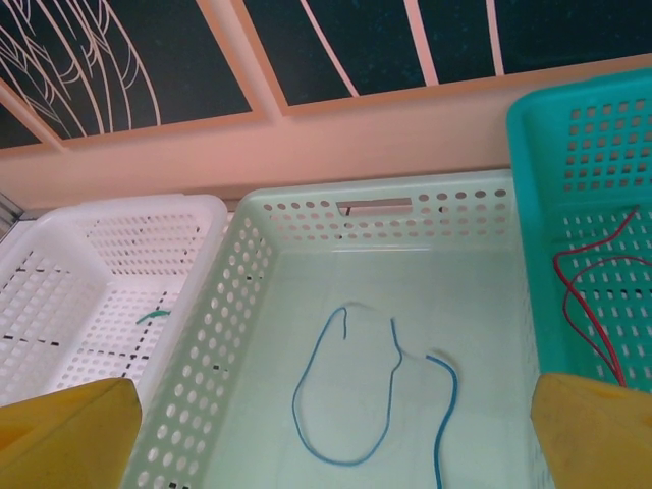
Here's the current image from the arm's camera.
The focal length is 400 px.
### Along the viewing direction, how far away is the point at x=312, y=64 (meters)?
0.367 m

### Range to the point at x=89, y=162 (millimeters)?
564 mm

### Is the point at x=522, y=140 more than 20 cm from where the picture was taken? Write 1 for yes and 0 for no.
1

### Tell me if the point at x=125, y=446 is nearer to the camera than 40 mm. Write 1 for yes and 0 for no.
0

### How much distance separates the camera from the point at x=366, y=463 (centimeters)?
28.9 cm

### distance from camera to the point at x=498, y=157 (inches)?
15.5 in

